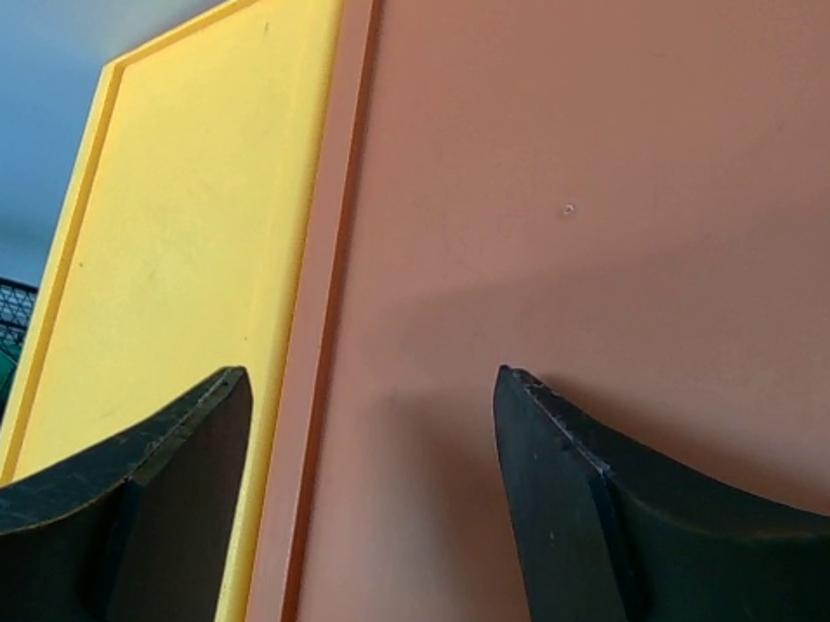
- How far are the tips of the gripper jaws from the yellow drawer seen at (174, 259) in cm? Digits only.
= 14
